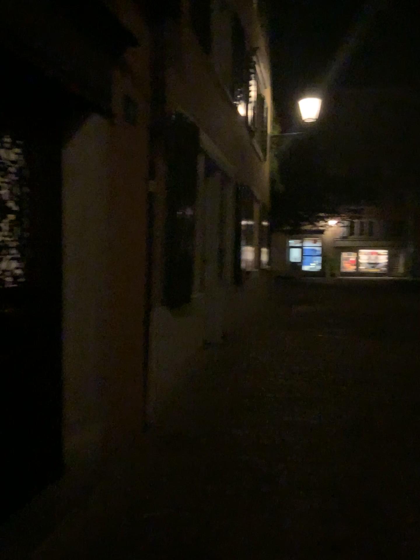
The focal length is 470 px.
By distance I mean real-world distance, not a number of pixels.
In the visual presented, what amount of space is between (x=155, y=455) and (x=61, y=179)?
1.77 metres

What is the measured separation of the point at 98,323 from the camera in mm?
2635

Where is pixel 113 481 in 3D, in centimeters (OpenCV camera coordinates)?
(-53, 115, 258)

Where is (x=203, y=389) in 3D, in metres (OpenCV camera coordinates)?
(-0.05, 1.05, 4.25)

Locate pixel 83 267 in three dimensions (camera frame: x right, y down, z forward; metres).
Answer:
(-0.70, -0.04, 2.59)

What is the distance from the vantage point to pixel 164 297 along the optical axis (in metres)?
3.50

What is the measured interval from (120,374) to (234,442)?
970 mm

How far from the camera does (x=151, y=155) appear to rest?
3182 mm

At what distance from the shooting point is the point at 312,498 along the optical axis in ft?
8.23

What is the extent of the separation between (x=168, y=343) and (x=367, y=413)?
170cm

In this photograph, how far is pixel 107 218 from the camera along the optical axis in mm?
2641

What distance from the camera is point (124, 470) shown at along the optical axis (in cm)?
271

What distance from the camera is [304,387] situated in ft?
14.4

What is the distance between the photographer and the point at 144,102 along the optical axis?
306 cm

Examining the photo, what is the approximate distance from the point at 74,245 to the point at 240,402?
2119mm

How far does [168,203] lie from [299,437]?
1926 millimetres

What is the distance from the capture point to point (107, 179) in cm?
262
